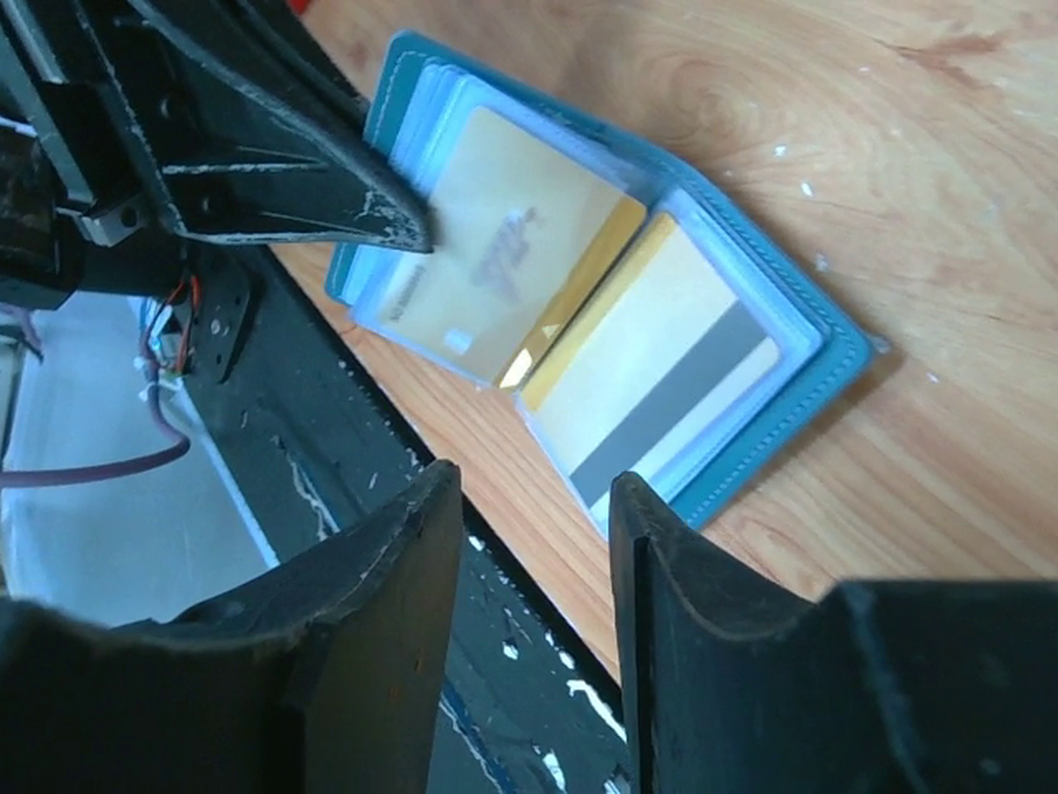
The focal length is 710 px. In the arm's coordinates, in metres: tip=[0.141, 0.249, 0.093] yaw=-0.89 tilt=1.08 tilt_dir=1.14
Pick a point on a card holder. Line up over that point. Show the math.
Card holder: at (678, 351)
Spot straight below the gripper: (692, 463)
Offset right in the image ≈ -0.003 m
Offset up in the image ≈ 0.032 m
Image right, in the arm's axes = (cos(yaw), sin(yaw)) = (cos(-0.89), sin(-0.89)) = (0.629, -0.777)
Image up, in the arm's axes = (-sin(yaw), cos(yaw)) = (0.777, 0.629)
Move = offset right × image right + offset up × image up = -0.003 × (0.629, -0.777) + 0.032 × (0.777, 0.629) = (0.023, 0.022) m
Target = tip + move = (0.141, 0.249) + (0.023, 0.022) = (0.164, 0.271) m
Length of the move = √(0.023² + 0.022²) = 0.032 m
Lined up before the move (within 0.02 m)? 0.032 ≥ 0.02, so no
